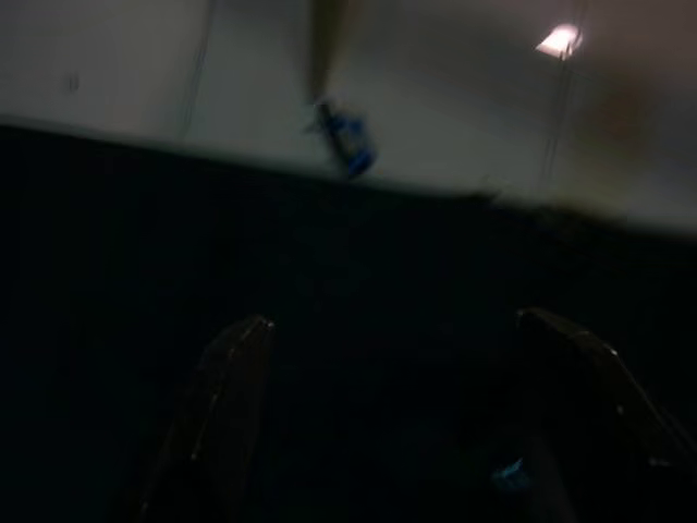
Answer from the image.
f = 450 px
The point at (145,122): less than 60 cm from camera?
No.
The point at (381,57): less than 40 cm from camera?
No.
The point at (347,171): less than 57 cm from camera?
No.
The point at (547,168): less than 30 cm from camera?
No.
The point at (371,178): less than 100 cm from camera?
Yes.
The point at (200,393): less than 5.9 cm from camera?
No.
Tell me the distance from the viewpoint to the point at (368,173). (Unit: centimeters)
About 72.2 cm.
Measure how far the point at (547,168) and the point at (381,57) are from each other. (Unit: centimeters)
About 32.4 cm.
